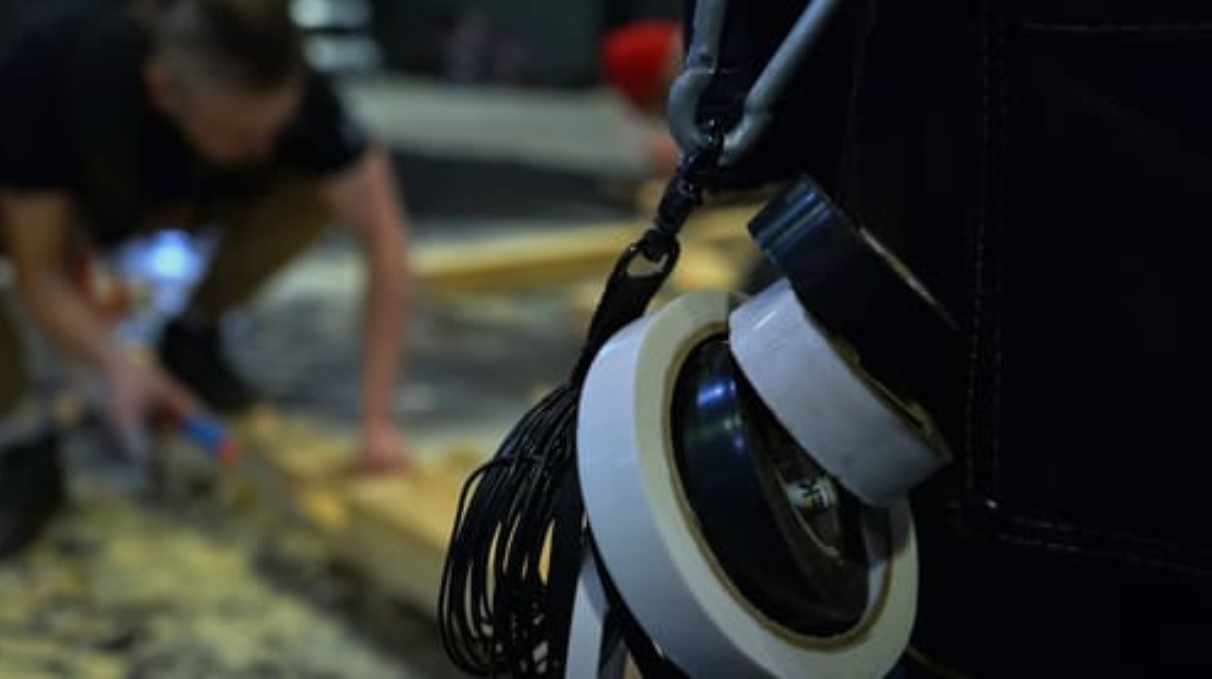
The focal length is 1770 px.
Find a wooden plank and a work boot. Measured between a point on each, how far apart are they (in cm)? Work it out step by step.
Wooden plank: at (403, 528), depth ≈ 214.8 cm
Work boot: at (15, 501), depth ≈ 243.5 cm
Gap in the image plane ≈ 54.1 cm
Depth gap = 243.5 - 214.8 = 28.7 cm
Distance = √(gap in the image plane² + depth gap²) = √(54.1² + 28.7²) = 61.2 cm
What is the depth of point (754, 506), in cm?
131.8
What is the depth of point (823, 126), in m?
1.454
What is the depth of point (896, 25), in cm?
140.0
